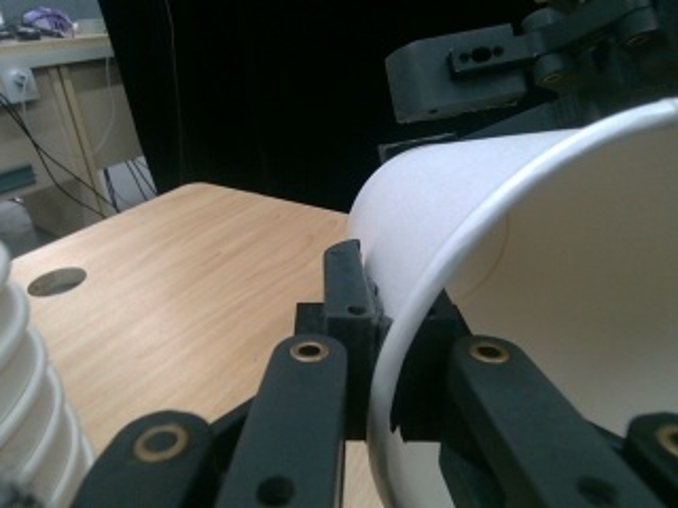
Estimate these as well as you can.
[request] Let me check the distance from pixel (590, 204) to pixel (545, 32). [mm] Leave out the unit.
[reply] 53
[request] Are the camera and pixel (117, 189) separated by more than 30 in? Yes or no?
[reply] Yes.
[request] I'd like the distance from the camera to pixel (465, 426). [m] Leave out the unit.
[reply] 0.073
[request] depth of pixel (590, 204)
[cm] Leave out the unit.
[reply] 14.6
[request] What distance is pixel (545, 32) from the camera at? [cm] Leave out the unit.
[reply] 13.7
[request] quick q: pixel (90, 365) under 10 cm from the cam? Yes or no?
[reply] No.
